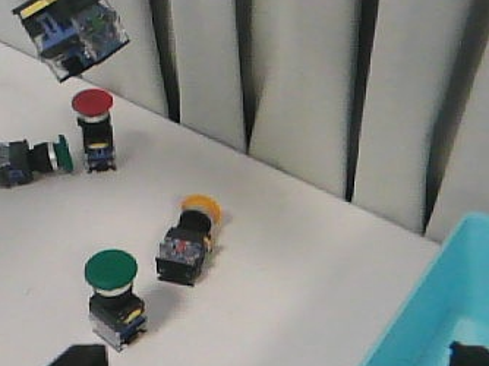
Q: If the camera rolled a half turn around its lens axis, which side of the image would the green-capped button at (112, 268) be on, right or left?
A: right
Q: Compared with panning right, does panning the camera left carry more or less chance of the red button at (92, 101) blocking the middle of the view?
A: more
Q: If the robot collected items in top-down order as shown in the photo, which of the green-capped button at (112, 268) or the red button at (92, 101) would be collected earlier?
A: the red button
Q: If an object sitting exactly at the photo's centre swapped places with the green-capped button at (112, 268), which way would the green-capped button at (112, 268) move, right or left?
A: right
Q: When adding a border on one side to centre the red button at (92, 101), which side gets the border, left or right?
A: left
